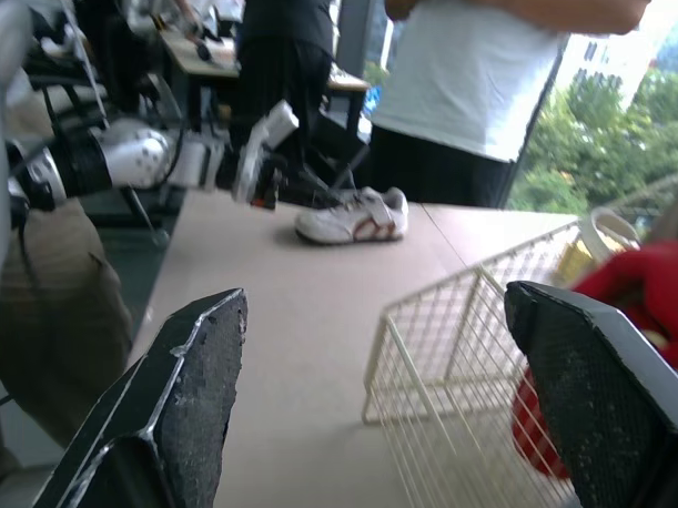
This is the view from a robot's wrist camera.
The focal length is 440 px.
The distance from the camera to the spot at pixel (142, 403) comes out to 6.2 cm.
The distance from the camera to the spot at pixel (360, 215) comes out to 56.9 cm.
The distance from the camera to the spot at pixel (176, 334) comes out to 7.5 cm.
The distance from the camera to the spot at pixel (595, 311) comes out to 7.6 cm.
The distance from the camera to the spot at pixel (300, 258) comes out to 53.1 cm.
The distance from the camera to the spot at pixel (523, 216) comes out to 78.3 cm.
